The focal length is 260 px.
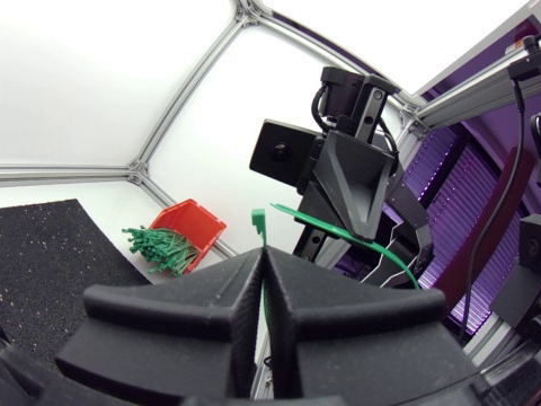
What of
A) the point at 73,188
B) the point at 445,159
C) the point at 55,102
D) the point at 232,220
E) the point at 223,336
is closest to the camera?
the point at 223,336

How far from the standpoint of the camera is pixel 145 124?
0.793m

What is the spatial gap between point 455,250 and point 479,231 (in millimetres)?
606

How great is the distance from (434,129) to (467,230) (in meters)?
2.447

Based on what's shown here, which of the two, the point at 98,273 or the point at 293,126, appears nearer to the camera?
the point at 293,126

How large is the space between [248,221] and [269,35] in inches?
26.37

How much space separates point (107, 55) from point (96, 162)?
0.360m

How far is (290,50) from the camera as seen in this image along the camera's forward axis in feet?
2.530

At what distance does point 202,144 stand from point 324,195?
2.551 feet

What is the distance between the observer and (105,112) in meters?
0.582

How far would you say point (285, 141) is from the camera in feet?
0.652

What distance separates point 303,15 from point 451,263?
2416 mm

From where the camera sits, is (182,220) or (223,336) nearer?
(223,336)

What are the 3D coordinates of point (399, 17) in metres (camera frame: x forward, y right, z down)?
(0.399, 0.291, -0.400)

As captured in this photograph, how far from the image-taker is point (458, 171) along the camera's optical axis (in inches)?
88.72

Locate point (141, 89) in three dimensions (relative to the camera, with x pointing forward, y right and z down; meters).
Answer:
(0.655, -0.396, -0.342)

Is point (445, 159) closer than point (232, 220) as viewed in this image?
No

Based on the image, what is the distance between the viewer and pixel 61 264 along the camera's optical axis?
34.3 centimetres

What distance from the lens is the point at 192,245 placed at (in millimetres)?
715

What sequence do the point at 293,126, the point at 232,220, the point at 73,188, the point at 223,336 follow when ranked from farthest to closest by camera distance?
the point at 232,220 > the point at 73,188 > the point at 293,126 > the point at 223,336

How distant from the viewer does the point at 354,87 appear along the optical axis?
229 millimetres

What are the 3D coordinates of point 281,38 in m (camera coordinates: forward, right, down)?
(0.770, 0.042, -0.577)

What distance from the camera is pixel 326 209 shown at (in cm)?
14.0
